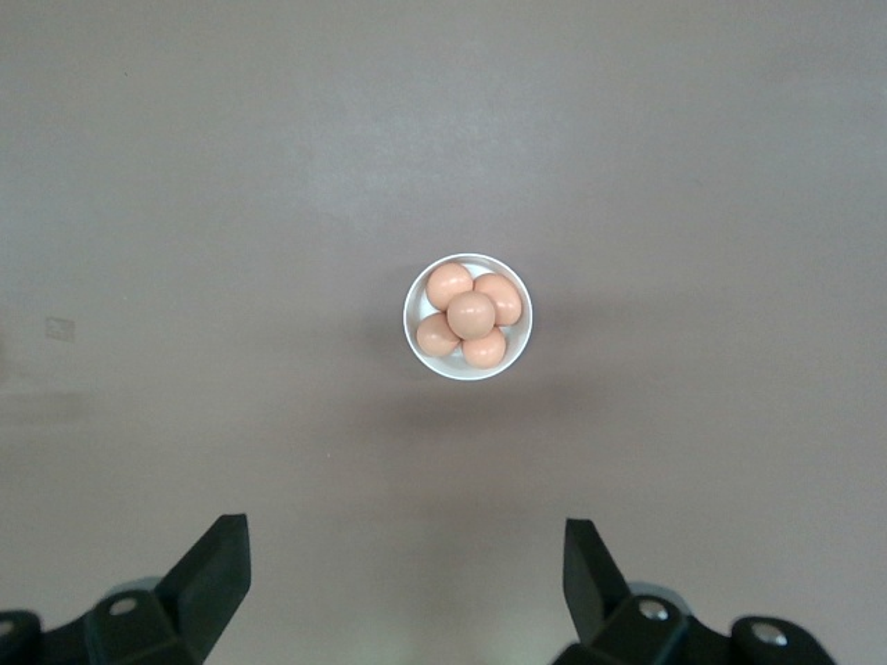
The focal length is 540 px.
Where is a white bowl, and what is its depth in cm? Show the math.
Pixel: (451, 366)
Edge pixels: (404, 317), (531, 317)
Span in the image = 531 - 404 = 127 px
Physical span ~ 12.0 cm
Depth = focal length * physical span / span in the image = 540 * 12.0 / 127 = 51.0 cm
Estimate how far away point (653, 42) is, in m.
0.492
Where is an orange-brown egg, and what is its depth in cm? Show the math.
Pixel: (494, 284)
Edge pixels: (486, 274), (516, 322)
Span in the image = sqrt((516 - 486)**2 + (322 - 274)**2) = 57 px
Physical span ~ 5.3 cm
Depth = focal length * physical span / span in the image = 540 * 5.3 / 57 = 50.2 cm
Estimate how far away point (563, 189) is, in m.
0.519
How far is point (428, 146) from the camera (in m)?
0.511
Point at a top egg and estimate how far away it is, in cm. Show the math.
Pixel: (451, 280)
Edge pixels: (428, 297), (466, 269)
Span in the image = sqrt((466 - 428)**2 + (297 - 269)**2) = 47 px
Physical span ~ 4.3 cm
Depth = focal length * physical span / span in the image = 540 * 4.3 / 47 = 49.4 cm
